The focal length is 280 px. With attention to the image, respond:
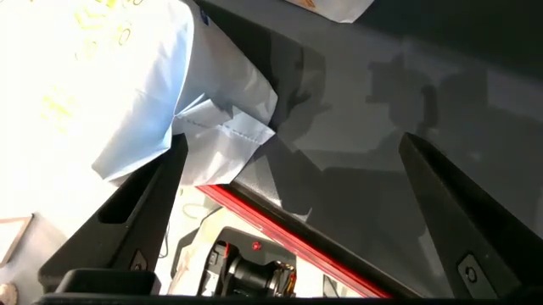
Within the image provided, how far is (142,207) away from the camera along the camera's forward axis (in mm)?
83

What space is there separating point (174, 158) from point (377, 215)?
125mm

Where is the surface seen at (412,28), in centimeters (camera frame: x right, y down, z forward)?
(8.9, -7.7, 17.2)

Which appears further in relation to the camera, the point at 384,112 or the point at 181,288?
the point at 181,288

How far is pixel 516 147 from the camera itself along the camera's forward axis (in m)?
0.152

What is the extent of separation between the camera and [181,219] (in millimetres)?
1231

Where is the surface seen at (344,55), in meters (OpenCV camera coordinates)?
(0.049, -0.063, 0.180)

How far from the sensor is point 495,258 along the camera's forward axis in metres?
0.069

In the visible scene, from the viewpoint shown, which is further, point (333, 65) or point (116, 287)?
point (333, 65)

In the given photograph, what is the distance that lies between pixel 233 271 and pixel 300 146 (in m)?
0.859

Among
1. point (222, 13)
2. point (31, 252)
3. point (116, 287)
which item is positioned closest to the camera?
point (116, 287)

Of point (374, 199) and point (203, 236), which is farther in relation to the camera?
point (203, 236)

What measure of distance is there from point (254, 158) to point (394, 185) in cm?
9.1

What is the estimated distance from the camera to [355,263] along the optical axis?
172mm

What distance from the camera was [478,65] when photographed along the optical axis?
161 millimetres

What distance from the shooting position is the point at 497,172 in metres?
0.154

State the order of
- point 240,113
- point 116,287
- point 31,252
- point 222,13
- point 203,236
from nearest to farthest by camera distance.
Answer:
point 116,287, point 240,113, point 222,13, point 203,236, point 31,252

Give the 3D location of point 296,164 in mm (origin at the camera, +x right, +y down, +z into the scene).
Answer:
(17, 9, 184)

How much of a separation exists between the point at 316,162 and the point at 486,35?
0.406 ft

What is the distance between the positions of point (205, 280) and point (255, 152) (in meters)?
0.905

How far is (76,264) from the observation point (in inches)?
2.61

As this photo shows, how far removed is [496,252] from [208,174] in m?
0.133

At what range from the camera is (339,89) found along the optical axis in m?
0.180
